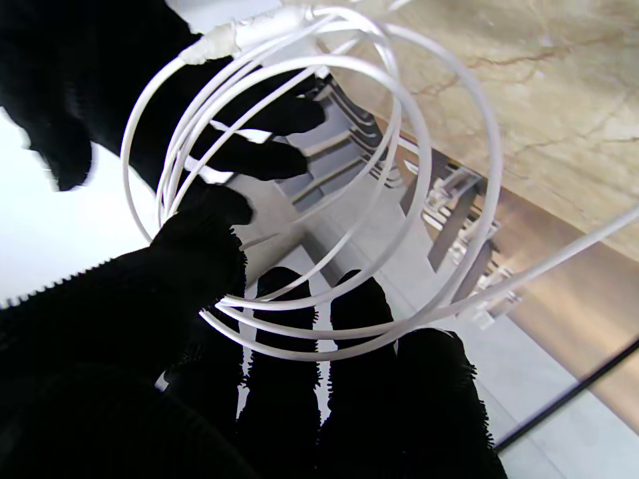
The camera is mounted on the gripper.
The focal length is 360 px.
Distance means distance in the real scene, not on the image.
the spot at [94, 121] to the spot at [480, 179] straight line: 604 millimetres
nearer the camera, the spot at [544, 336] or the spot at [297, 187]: the spot at [544, 336]
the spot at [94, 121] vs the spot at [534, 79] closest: the spot at [94, 121]
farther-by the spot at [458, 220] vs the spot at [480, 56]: 265 millimetres
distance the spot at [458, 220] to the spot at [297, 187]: 432 millimetres
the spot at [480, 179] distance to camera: 644 millimetres
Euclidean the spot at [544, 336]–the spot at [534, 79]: 322 millimetres
